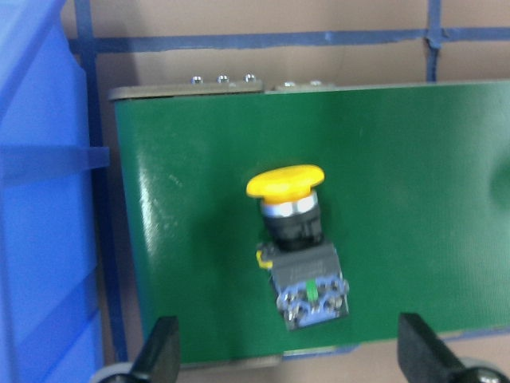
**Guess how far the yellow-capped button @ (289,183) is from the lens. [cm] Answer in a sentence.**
The camera is separated from the yellow-capped button @ (289,183) by 19.0 centimeters.

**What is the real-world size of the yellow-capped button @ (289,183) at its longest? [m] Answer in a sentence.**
In real life, the yellow-capped button @ (289,183) is about 0.043 meters long.

